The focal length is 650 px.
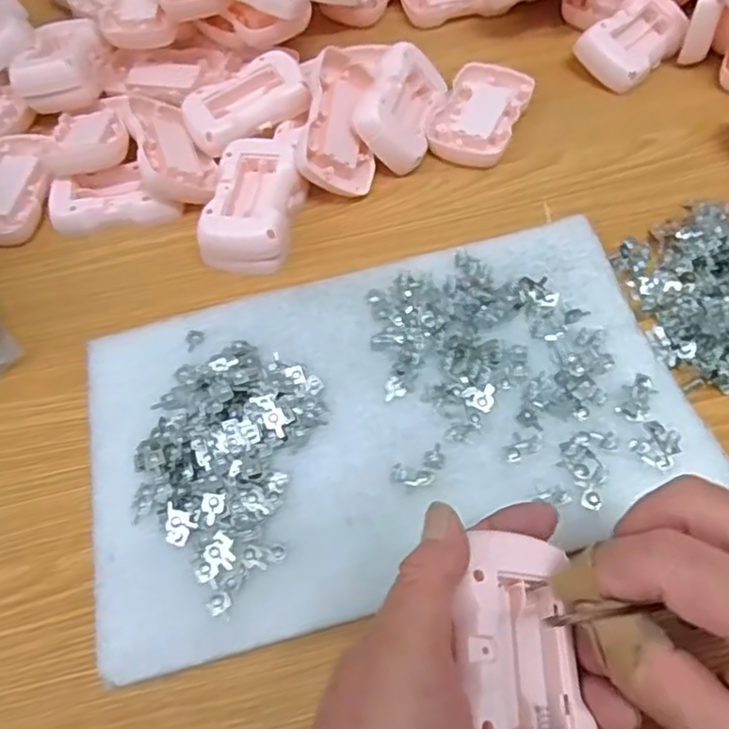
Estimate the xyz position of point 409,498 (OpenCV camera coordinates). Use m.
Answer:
(0.022, 0.066, 0.320)

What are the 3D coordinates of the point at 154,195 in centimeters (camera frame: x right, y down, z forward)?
(-13.4, -10.8, 41.6)

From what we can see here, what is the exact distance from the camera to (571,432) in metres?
0.331

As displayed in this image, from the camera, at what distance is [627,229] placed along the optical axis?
16.18 inches

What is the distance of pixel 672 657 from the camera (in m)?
0.209

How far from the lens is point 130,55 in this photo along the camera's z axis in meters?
0.505

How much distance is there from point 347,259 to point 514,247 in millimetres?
103

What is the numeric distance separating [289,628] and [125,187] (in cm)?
30.2

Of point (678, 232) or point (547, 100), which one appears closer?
point (678, 232)

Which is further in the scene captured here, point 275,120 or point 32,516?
point 275,120

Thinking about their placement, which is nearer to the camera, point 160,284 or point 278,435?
point 278,435

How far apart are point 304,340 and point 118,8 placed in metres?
0.319

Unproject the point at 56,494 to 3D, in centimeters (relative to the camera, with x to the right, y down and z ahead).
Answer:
(-16.2, 6.8, 34.4)

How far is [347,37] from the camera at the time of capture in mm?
535

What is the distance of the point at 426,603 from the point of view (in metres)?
0.212

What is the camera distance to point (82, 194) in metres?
0.433

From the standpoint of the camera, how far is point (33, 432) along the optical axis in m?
0.363

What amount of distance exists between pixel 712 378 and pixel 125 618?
31.9 centimetres

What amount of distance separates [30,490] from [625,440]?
1.018 ft

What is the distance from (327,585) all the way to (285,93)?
312 millimetres

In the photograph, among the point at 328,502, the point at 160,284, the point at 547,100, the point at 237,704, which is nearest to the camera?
the point at 237,704

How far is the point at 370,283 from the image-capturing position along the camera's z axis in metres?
0.385

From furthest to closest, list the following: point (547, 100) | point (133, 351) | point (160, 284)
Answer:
point (547, 100) > point (160, 284) > point (133, 351)
